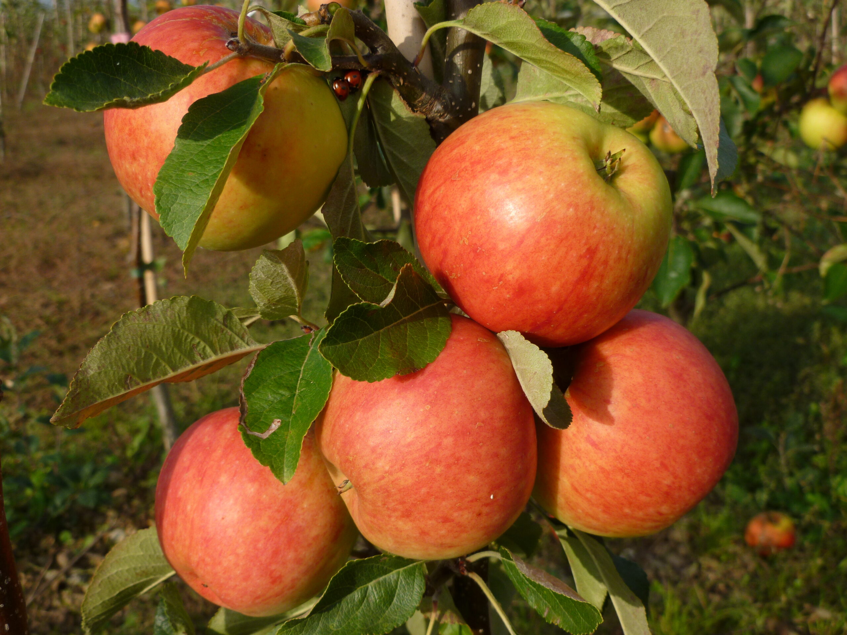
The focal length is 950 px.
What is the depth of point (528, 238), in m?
0.26
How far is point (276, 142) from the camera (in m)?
0.28
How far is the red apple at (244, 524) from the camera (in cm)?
34.7
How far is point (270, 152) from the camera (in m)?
0.28
